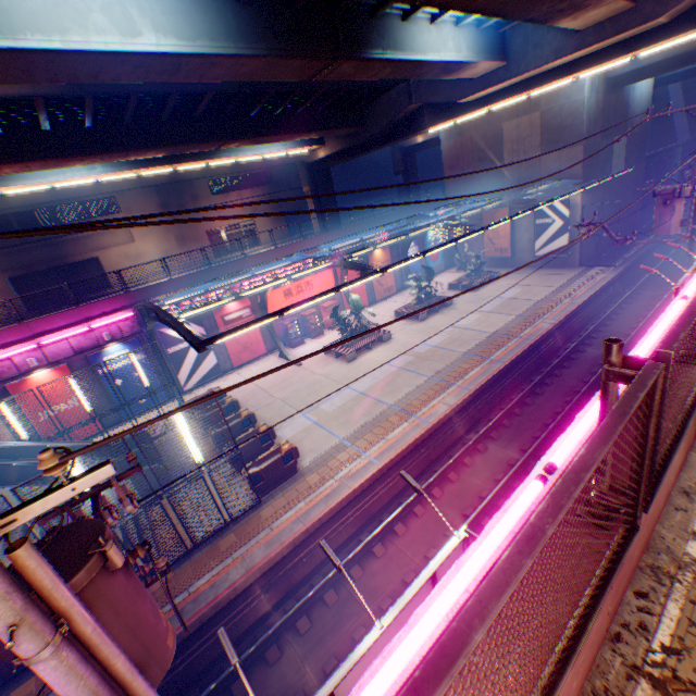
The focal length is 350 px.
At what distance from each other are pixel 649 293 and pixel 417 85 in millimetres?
21368

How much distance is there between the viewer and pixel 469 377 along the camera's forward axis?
17.4m

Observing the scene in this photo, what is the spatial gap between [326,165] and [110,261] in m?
24.2

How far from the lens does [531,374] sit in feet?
62.2

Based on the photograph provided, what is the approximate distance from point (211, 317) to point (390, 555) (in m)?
18.0

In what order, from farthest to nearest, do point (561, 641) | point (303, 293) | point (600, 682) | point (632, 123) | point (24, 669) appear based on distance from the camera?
point (632, 123), point (303, 293), point (24, 669), point (600, 682), point (561, 641)

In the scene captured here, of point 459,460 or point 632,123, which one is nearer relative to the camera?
point 459,460

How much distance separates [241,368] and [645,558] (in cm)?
2409

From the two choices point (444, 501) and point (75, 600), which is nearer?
point (75, 600)

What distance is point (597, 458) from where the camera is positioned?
1292mm

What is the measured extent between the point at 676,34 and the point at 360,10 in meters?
13.5

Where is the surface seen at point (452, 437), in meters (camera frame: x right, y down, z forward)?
(4.64, 3.96, 15.38)

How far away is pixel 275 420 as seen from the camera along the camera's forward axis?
694 inches

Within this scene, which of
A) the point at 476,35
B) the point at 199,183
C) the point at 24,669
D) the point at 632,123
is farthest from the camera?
the point at 199,183

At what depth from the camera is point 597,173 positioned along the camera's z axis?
2802 centimetres

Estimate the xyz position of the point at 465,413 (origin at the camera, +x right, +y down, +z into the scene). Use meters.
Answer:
(5.45, 3.04, 16.06)

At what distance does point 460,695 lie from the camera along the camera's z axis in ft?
5.64

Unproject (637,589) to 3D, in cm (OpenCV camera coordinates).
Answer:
(231, 193, 278)

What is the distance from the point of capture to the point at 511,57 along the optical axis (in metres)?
18.0

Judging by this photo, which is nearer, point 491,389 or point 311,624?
point 311,624

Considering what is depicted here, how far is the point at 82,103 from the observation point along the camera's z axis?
1536 centimetres

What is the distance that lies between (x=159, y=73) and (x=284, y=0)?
4.58 metres

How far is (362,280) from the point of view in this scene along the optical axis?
41.4ft
